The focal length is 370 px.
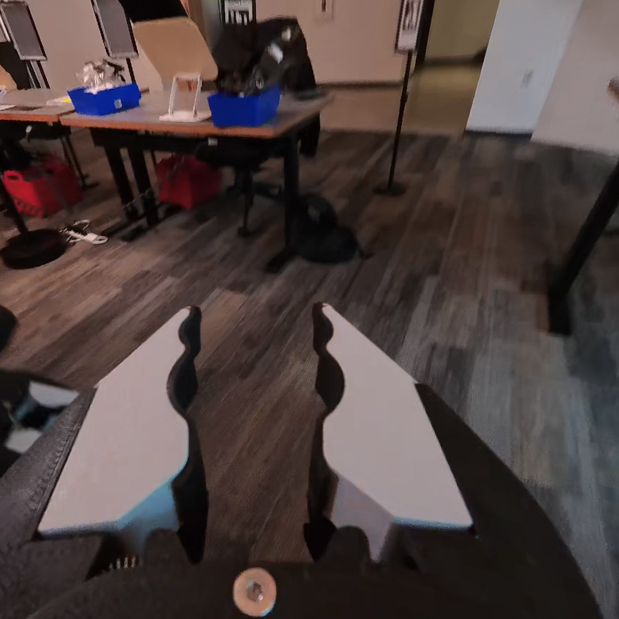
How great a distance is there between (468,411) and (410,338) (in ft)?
1.26

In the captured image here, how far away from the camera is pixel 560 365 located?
148.5 centimetres

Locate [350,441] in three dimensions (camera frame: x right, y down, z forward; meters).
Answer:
(0.008, 0.028, 0.077)

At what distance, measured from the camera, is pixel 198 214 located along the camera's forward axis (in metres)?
2.57

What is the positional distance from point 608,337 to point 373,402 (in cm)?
191.4

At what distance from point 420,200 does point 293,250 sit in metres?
1.18

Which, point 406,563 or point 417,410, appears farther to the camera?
point 417,410

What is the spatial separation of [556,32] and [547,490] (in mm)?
3790

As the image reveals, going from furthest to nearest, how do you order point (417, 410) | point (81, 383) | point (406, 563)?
point (81, 383) → point (417, 410) → point (406, 563)

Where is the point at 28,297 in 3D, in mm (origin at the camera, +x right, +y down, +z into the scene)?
(-1482, -62, 1738)

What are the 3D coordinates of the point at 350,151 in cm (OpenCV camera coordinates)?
(34.9, -149.0, 371.0)

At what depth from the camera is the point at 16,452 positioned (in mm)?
255

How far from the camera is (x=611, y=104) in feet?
11.13

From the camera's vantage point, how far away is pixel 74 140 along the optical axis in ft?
13.54

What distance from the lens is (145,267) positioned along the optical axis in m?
2.00

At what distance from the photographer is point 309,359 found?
4.811 feet

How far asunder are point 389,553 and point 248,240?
2282 mm

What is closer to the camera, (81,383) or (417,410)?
(417,410)

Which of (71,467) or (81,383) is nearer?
(71,467)

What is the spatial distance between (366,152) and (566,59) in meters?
1.66

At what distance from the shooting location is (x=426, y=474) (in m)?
0.07

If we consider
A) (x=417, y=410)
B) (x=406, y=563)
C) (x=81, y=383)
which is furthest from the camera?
(x=81, y=383)

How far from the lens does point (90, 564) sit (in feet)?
0.16
